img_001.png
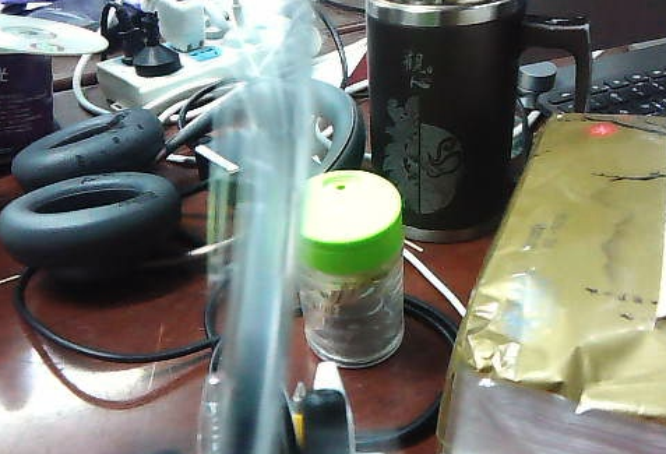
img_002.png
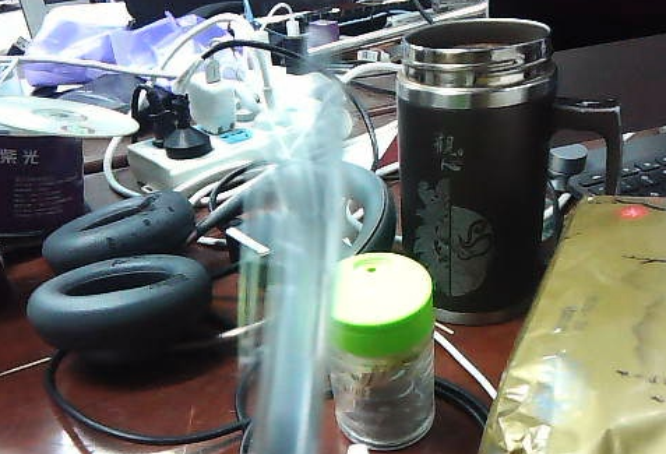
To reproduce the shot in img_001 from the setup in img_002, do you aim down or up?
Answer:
down
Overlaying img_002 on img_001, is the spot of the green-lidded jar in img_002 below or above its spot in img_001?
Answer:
below
